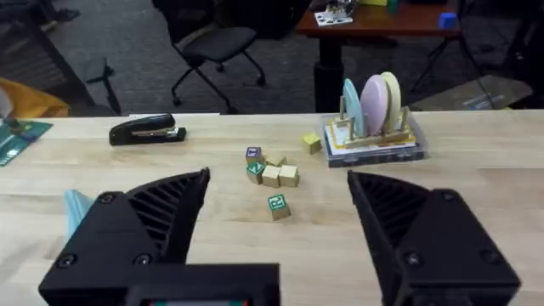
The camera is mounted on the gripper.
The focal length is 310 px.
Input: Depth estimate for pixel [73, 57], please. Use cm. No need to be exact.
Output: The camera is 334 cm from pixel [73, 57].
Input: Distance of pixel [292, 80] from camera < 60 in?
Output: No.
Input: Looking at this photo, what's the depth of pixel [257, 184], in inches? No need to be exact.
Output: It's 24 in away.
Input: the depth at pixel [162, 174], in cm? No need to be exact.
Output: 67 cm or so.
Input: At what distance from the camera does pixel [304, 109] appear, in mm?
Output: Close to 2200 mm.
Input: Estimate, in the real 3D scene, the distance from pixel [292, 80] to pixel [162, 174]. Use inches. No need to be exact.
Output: Around 78 in, point to point.
